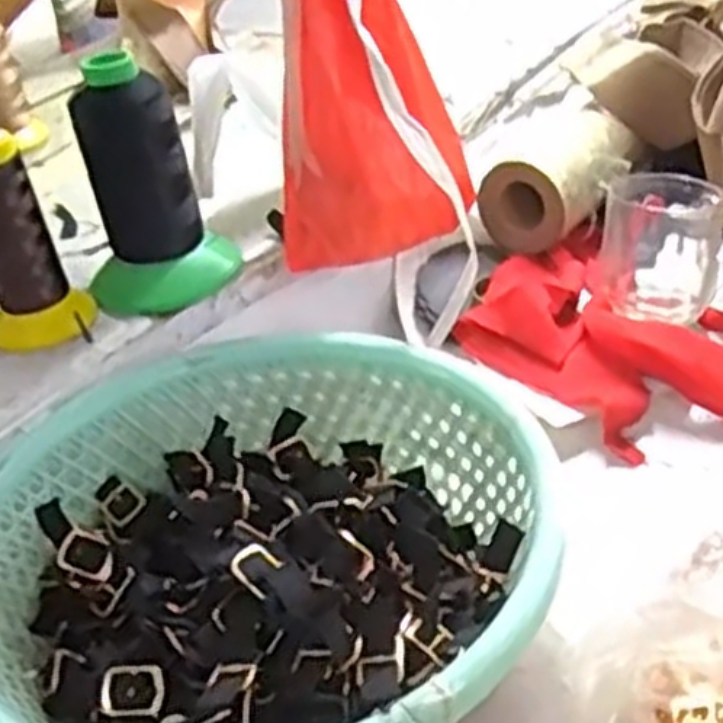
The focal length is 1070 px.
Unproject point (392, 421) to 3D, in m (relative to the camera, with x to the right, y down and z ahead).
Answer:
(0.017, 0.032, 0.572)

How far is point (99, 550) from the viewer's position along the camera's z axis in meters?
0.512

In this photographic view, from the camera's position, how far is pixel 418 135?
54.1cm

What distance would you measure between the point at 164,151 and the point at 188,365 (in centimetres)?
12.3

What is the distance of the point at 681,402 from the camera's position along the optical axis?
0.628 meters

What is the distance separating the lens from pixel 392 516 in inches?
19.39

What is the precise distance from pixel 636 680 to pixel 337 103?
0.329 metres

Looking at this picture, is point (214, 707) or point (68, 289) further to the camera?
point (68, 289)

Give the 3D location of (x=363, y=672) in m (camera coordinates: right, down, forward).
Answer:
(0.001, 0.120, 0.419)

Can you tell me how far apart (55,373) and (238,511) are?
15.5 centimetres

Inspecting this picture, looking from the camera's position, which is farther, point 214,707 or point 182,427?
point 182,427

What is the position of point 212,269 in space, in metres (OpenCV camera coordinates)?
(-0.086, -0.054, 0.630)

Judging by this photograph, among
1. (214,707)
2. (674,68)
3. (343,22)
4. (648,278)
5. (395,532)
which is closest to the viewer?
(214,707)

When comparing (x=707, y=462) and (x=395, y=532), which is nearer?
(x=395, y=532)

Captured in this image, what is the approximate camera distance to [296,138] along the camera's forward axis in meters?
0.593

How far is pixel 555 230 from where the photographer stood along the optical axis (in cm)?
70.9

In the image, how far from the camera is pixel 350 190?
597 mm

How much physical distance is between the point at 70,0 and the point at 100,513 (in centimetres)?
100.4

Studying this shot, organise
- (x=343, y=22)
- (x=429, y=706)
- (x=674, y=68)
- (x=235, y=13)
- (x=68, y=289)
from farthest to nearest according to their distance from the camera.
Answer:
(x=235, y=13)
(x=674, y=68)
(x=68, y=289)
(x=343, y=22)
(x=429, y=706)

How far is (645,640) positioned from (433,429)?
0.549 ft

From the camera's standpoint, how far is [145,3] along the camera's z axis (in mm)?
934

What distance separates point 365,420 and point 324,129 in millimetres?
160

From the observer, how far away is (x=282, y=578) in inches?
17.53
